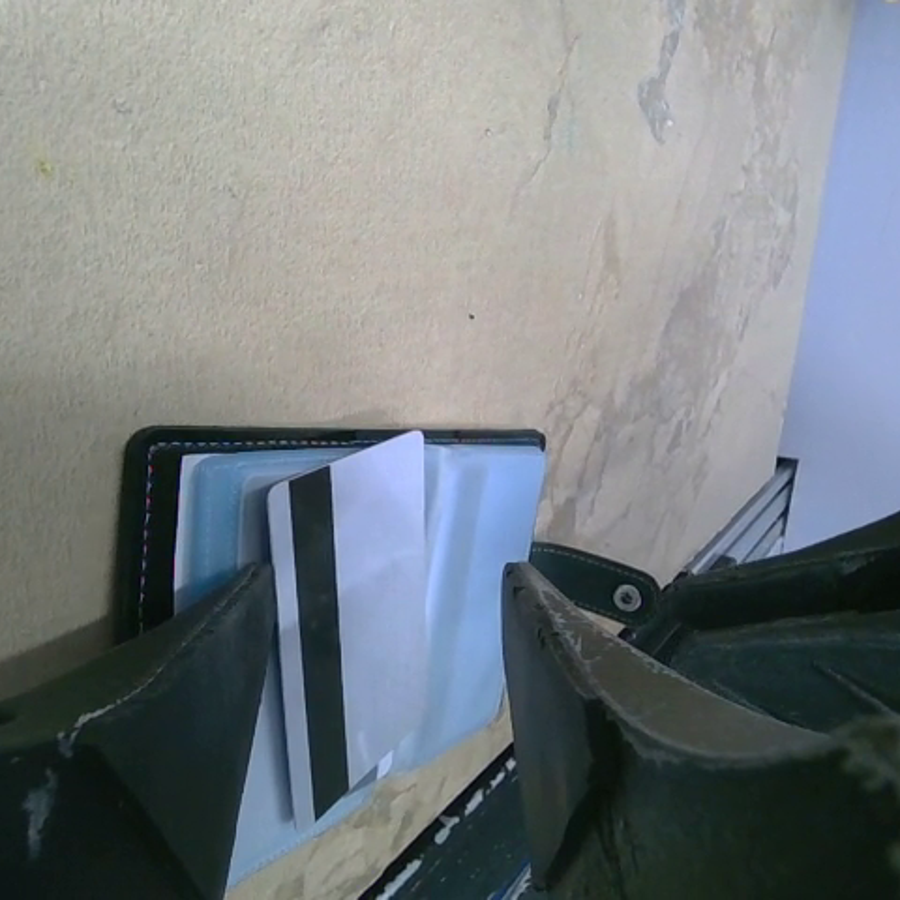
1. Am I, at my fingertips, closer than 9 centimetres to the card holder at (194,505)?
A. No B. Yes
B
